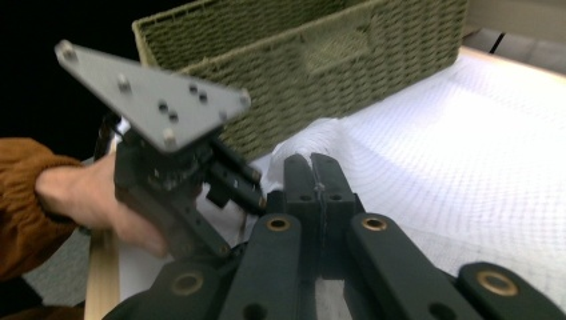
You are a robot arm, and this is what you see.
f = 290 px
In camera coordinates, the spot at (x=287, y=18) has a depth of 52.8cm.
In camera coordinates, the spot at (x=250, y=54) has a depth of 26.9cm.
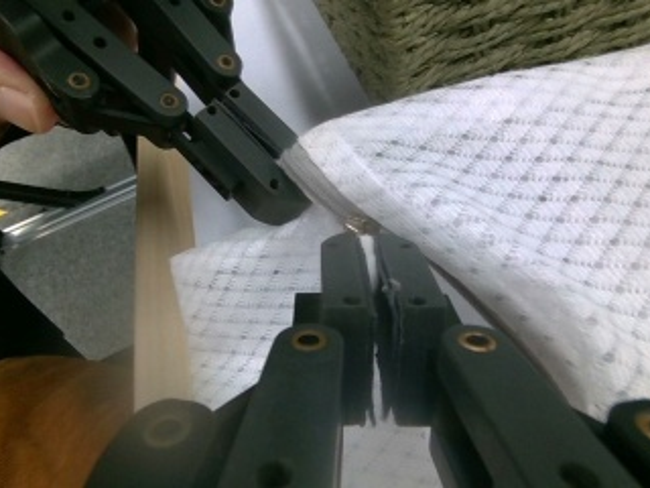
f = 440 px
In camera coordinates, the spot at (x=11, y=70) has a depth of 12.0cm.
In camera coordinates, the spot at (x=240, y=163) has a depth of 12.6cm.
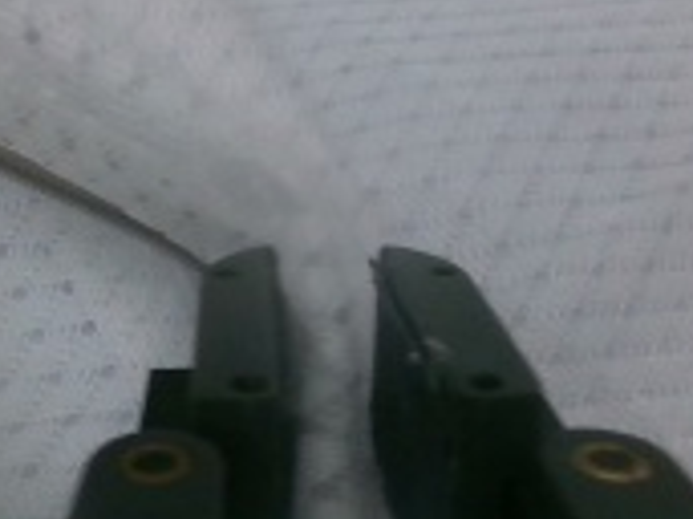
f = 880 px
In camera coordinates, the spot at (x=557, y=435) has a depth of 7.4cm.
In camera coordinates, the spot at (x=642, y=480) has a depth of 6.9cm.
